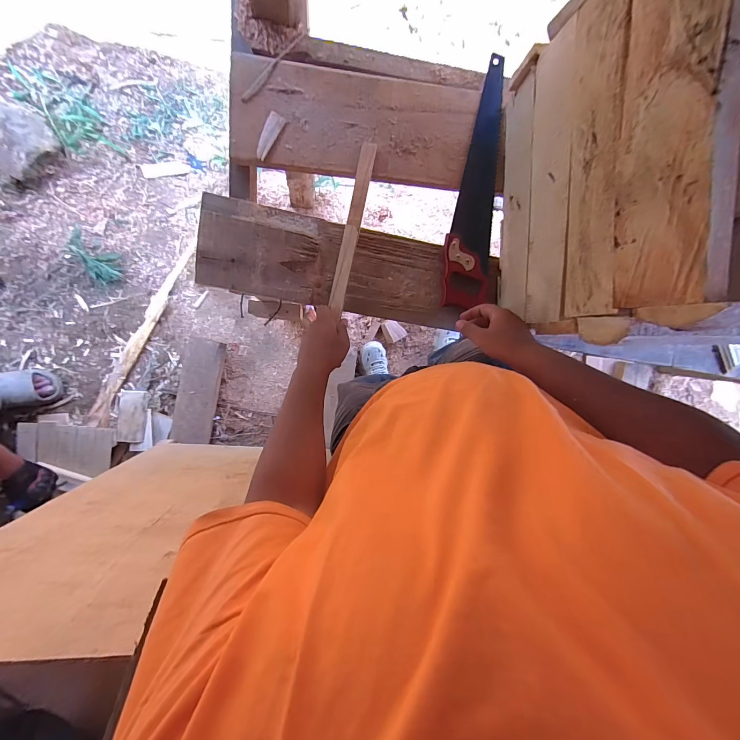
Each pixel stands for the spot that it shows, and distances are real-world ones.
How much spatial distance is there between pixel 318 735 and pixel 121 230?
66.42 inches

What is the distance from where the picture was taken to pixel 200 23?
1.691m

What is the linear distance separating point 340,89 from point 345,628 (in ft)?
2.495

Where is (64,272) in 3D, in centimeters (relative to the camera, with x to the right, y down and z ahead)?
(-111.8, -35.6, 123.2)

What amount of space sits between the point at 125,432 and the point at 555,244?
4.539 ft

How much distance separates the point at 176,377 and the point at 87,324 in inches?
14.21

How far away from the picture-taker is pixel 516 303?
0.589 metres

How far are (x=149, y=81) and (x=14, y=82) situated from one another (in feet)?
1.668

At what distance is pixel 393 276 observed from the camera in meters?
0.638

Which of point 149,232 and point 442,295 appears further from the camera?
point 149,232

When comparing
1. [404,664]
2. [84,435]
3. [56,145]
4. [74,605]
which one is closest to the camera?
[404,664]

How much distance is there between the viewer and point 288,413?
18.43 inches

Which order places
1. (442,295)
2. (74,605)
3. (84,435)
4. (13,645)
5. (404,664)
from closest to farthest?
(404,664), (13,645), (74,605), (442,295), (84,435)

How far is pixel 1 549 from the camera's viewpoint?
0.499m

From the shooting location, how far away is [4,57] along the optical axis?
1420 mm

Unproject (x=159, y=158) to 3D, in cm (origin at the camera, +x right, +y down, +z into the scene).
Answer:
(-93.9, -94.4, 150.5)

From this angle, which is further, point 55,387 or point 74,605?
point 55,387

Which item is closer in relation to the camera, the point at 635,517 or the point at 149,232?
the point at 635,517

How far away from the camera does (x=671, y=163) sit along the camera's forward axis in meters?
0.315

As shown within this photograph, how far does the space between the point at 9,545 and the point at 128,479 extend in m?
0.304

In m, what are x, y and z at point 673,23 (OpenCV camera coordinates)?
(0.280, -0.319, 0.311)

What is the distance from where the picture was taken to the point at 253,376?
4.264 feet

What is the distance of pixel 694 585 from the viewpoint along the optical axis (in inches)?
5.48
